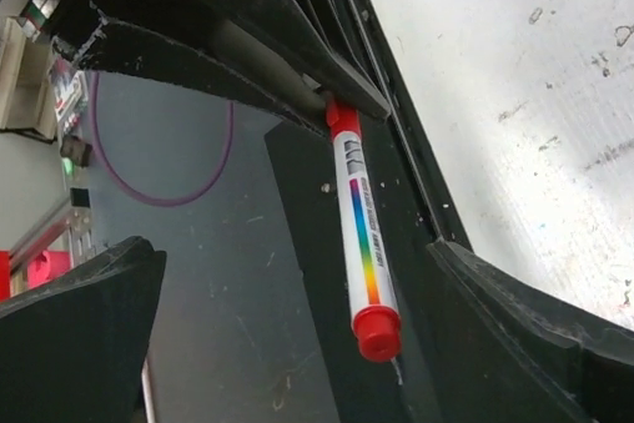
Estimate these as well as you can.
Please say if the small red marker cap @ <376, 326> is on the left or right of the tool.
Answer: right
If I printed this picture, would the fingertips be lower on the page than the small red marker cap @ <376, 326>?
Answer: no
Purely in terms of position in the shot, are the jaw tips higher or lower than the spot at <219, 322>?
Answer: higher
